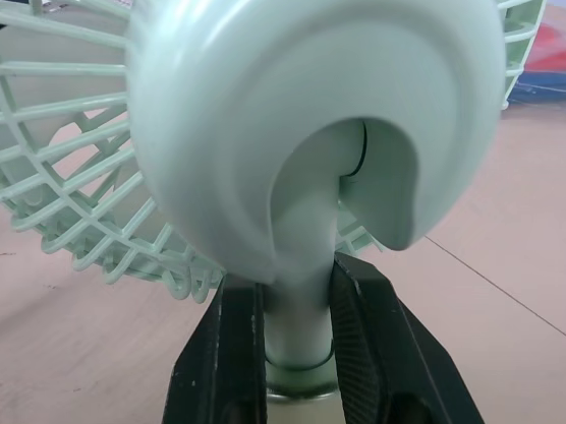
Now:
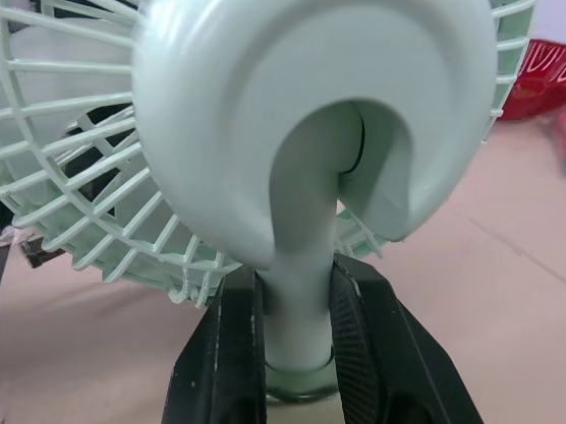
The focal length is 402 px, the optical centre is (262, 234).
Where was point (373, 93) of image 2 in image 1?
moved
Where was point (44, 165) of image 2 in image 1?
moved
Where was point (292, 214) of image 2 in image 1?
moved
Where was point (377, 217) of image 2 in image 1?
moved
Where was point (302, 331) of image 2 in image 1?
moved
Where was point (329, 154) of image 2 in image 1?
moved
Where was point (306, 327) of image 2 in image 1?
moved
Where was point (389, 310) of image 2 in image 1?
on the gripper
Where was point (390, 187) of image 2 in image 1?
moved
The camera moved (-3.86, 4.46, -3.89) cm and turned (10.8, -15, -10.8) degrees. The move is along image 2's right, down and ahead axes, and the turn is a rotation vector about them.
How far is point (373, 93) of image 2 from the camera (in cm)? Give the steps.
Match in image 1: it moved, so can't triangulate
Depth by eye ≈ 5.7 cm
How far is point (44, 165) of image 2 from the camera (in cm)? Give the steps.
Match in image 1: it moved, so can't triangulate
Depth by eye ≈ 7.8 cm
